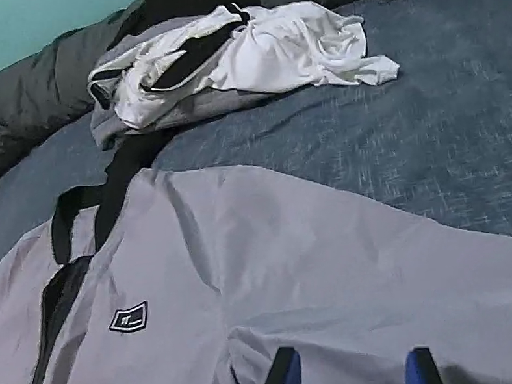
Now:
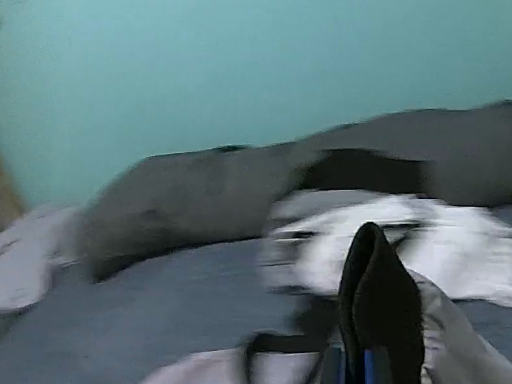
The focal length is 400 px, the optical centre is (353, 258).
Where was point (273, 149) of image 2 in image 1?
[109, 18]
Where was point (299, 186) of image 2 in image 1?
[124, 38]
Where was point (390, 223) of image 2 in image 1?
[204, 33]
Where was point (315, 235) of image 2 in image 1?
[128, 72]
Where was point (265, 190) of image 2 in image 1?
[99, 57]
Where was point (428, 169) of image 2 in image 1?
out of view
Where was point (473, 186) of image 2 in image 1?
out of view
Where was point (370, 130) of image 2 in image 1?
out of view
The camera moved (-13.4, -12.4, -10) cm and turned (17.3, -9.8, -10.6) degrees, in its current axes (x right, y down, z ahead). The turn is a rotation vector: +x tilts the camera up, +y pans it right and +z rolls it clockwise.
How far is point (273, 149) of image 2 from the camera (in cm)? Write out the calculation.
Same point in image 1: (109, 18)
Lens distortion: too large to triangulate
Depth by eye ≈ 102.4 cm
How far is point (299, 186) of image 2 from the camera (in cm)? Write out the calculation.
Same point in image 1: (124, 38)
Lens distortion: too large to triangulate
Depth by eye ≈ 84.1 cm
